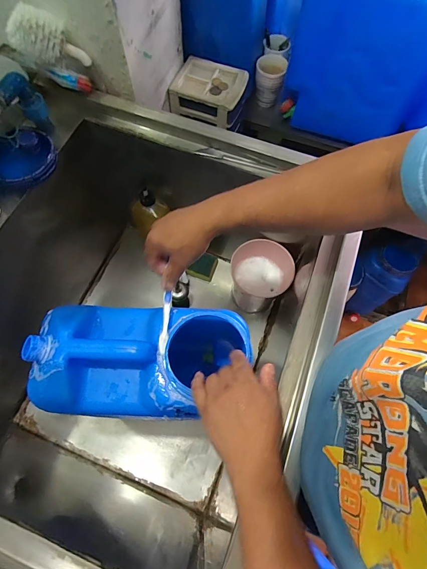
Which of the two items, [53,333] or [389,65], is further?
[389,65]

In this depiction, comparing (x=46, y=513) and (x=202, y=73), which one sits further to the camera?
(x=202, y=73)

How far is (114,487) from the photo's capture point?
28.16 inches

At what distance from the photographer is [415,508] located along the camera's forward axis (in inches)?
8.41

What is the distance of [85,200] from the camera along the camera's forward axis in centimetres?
86.0

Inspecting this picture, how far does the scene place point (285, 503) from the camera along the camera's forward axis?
293 millimetres

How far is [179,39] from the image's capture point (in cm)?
71.5

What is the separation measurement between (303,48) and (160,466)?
1029 mm

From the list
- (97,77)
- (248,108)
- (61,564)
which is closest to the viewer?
(61,564)

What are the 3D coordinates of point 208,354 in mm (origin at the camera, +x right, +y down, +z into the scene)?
(-13, 179, 786)

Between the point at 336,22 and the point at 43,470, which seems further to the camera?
the point at 43,470

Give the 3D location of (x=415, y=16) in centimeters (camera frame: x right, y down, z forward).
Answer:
(39.5, -52.5, 60.5)

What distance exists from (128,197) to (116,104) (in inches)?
10.86

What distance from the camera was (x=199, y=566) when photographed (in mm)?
464

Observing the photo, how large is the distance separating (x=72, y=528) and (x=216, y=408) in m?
0.584

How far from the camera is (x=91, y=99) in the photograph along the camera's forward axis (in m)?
0.605

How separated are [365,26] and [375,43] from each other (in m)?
0.048

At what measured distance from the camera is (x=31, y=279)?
89.9 cm

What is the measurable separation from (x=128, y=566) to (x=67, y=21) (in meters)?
1.025

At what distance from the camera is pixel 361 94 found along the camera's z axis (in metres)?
0.774

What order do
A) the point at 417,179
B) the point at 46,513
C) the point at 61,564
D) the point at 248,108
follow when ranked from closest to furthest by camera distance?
the point at 417,179, the point at 61,564, the point at 46,513, the point at 248,108

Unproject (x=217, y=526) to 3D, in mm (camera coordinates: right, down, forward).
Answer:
(9, 529, 677)

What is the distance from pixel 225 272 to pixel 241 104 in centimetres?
44.0
